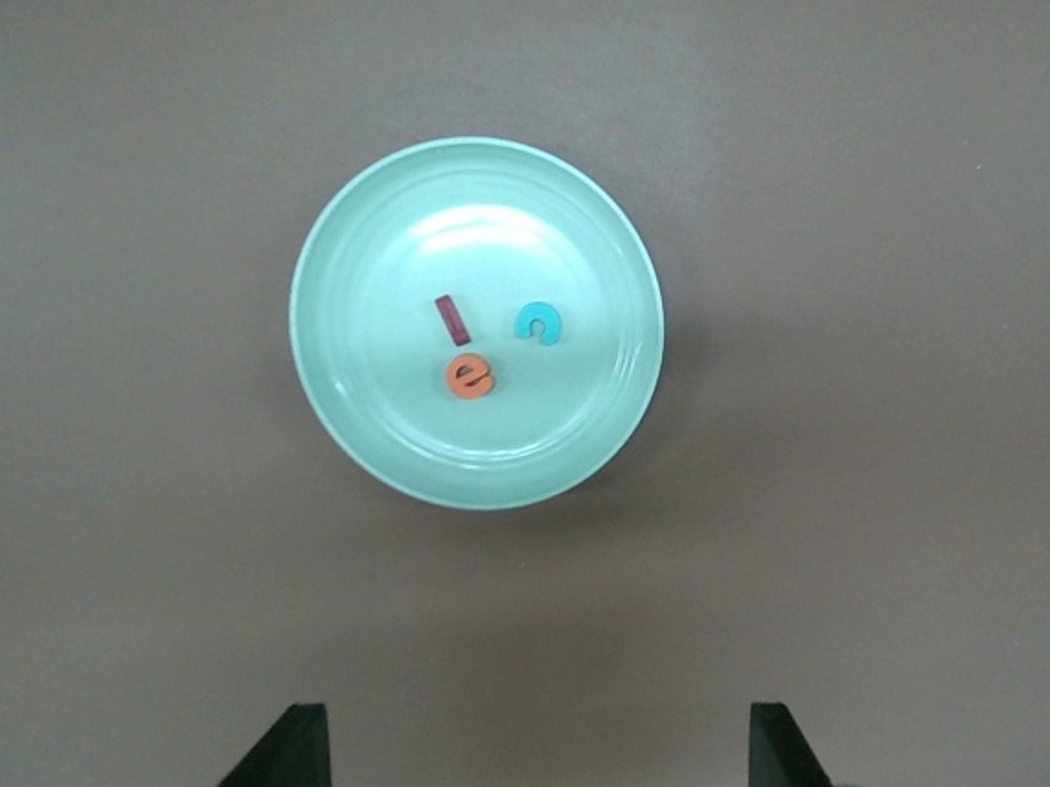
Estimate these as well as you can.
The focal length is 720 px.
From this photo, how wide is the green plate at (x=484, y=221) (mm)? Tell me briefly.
The green plate at (x=484, y=221) has a width of 195 mm.
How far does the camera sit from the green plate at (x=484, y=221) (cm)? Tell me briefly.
The distance between the lens and the green plate at (x=484, y=221) is 38.2 cm.
